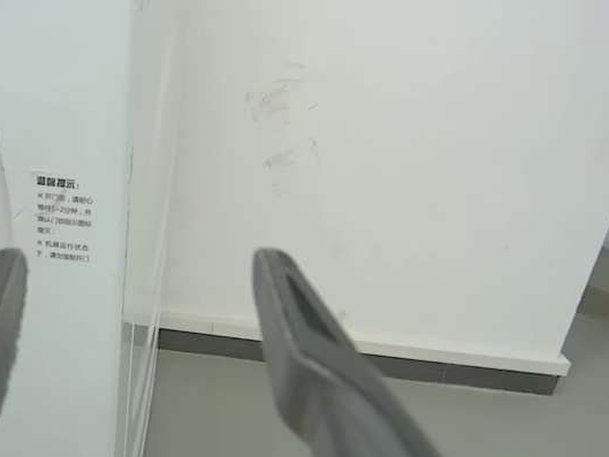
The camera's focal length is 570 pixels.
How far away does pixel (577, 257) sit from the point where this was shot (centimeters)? about 101.7 centimeters
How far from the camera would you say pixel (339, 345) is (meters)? about 0.092 meters
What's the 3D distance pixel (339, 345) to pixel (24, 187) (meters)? about 0.235 meters
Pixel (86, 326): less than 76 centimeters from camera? yes
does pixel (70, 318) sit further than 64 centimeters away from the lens no
